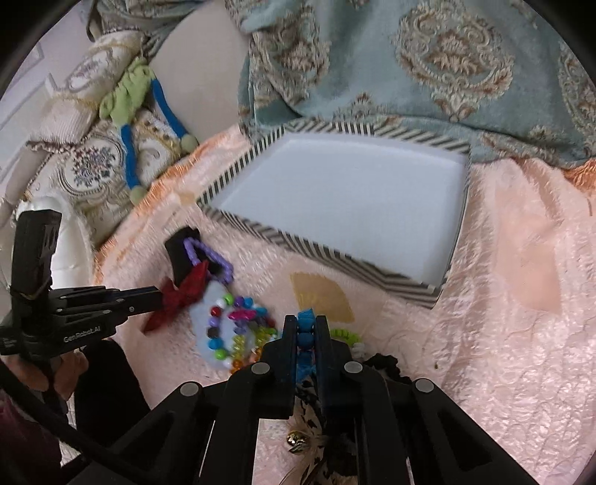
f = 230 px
I'd like to know the distance between the spot at column 120, row 338 and the spot at column 411, row 372. In centimetres, please. Just the number. 37.6
Under 20 cm from the camera, the spot at column 120, row 338? (Y/N) N
between the spot at column 245, row 83 and the spot at column 474, row 347 which is further from camera spot at column 245, row 83
Let me check the distance from the spot at column 494, row 210 to the spot at column 474, row 347. In centimetres, please. Just the number. 14.6
Compare the depth of the spot at column 494, row 210 and the spot at column 358, row 196; which is closer to the camera? spot at column 494, row 210
Quick one: depth of the spot at column 411, row 372, in centimetres? Just the number. 13.9
